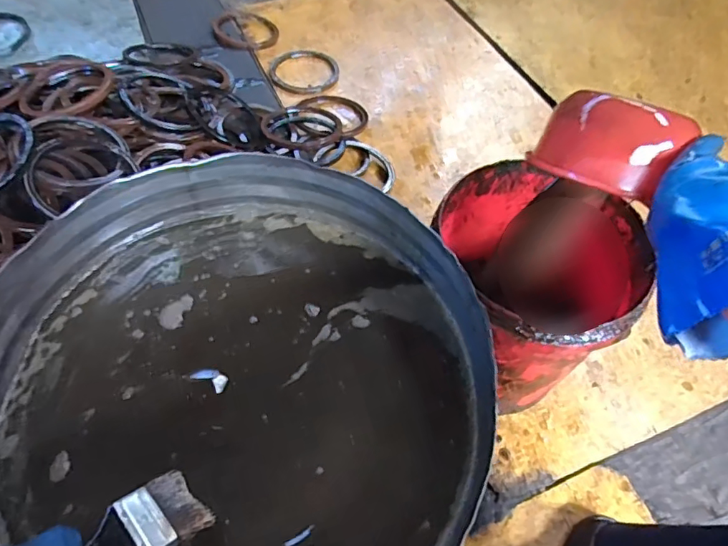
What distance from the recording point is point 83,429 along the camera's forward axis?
0.58 m

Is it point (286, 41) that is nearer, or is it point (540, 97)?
point (540, 97)

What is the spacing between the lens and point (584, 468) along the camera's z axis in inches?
34.49

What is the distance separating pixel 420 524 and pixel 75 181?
33.46 inches

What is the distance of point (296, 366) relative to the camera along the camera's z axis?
2.111 feet

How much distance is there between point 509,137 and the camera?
4.266ft

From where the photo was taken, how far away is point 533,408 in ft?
3.03

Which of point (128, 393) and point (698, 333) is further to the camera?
point (128, 393)

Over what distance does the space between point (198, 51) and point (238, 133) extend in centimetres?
35.6

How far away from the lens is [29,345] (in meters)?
0.64

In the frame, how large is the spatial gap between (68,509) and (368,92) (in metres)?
1.21

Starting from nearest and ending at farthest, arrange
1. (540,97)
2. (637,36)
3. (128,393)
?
(128,393)
(540,97)
(637,36)

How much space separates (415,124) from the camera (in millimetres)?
1337

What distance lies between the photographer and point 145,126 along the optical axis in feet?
3.70

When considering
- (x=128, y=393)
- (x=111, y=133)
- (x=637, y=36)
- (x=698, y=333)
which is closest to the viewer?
(x=698, y=333)

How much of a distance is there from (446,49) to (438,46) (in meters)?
0.03

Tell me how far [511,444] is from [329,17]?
1380 millimetres

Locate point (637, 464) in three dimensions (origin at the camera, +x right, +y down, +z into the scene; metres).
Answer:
(0.446, 0.314, 0.876)

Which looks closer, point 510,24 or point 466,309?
point 466,309

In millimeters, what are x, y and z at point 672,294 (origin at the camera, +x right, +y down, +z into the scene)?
(255, 17, 445)

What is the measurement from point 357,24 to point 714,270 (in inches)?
57.31

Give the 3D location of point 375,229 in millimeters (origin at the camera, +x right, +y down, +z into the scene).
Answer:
(16, -60, 721)

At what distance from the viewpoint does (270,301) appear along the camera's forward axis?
689 mm
